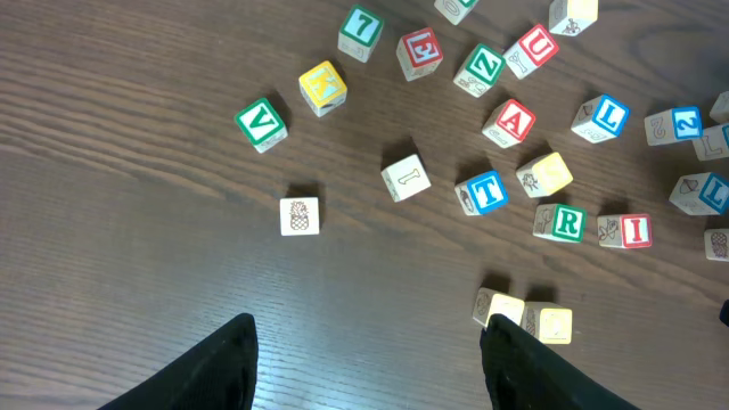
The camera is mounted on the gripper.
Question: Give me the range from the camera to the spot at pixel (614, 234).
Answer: 34.0 centimetres.

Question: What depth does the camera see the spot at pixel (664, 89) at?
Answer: 37.9 centimetres.

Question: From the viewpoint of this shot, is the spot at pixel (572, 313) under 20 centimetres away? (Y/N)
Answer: N.

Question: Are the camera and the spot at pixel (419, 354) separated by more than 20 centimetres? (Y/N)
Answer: Y.

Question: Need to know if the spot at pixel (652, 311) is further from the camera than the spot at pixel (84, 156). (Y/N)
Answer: Y.

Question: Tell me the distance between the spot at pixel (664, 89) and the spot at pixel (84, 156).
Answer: 55.7 centimetres.

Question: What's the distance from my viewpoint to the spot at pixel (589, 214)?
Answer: 36.1 centimetres.

